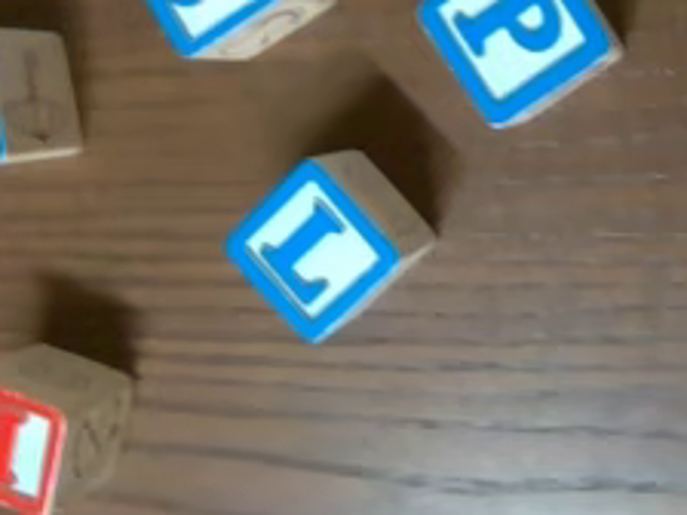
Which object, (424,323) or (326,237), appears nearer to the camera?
(326,237)

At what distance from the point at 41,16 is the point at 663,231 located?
16.4 centimetres

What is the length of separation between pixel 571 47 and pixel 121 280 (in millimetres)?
138

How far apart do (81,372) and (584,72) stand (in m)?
0.153

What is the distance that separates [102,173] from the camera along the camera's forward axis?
0.893ft

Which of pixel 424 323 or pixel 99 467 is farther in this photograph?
pixel 99 467

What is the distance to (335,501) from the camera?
26.5 cm

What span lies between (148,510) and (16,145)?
4.09 inches

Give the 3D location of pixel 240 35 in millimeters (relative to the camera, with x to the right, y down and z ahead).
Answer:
(-21, -48, 227)

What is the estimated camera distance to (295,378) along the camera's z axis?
0.864 feet

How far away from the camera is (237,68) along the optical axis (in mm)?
254

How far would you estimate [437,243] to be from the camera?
0.799 ft

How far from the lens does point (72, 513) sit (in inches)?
11.60

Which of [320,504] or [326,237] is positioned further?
[320,504]

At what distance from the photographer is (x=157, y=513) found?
0.285 m

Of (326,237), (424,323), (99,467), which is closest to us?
(326,237)

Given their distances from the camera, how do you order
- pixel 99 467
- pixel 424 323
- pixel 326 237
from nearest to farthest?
pixel 326 237
pixel 424 323
pixel 99 467

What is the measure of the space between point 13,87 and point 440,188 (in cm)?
10.0

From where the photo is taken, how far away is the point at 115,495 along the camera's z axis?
0.289 metres

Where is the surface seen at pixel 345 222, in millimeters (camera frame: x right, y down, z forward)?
(1, -7, 218)

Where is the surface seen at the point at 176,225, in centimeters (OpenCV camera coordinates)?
(-4.1, -0.8, 26.8)

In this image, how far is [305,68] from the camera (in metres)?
0.248

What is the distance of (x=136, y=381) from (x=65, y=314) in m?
0.026
